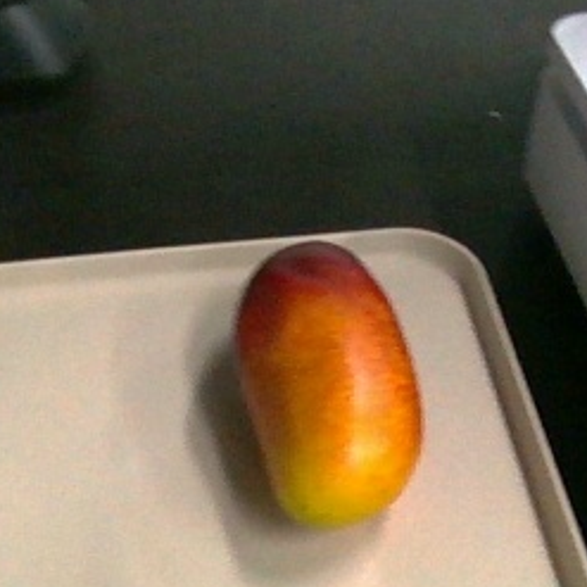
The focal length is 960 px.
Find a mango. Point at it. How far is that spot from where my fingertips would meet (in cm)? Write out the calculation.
Where the fingertips would meet: at (366, 570), depth ≈ 10.0 cm
Mango: at (329, 381), depth ≈ 31.1 cm
Forward = object depth - fingertip depth = 31.1 - 10.0 = 21.1 cm
Right of the fingertips ≈ 0.6 cm
Down from the fingertips ≈ -1.4 cm
Straight-line distance = sqrt(forward^2 + right^2 + down^2) = sqrt(21.1^2 + 0.6^2 + (-1.4)^2) = 21.2 cm
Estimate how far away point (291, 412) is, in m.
0.313
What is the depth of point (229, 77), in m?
0.548
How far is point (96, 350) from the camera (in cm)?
39.7
